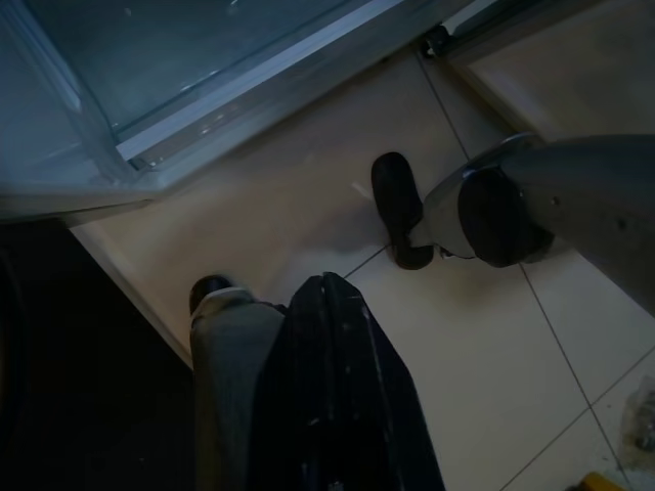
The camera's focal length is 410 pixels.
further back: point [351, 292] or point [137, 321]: point [137, 321]
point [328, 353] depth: 3 inches
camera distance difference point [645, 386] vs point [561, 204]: 24 inches
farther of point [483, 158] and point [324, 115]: point [324, 115]
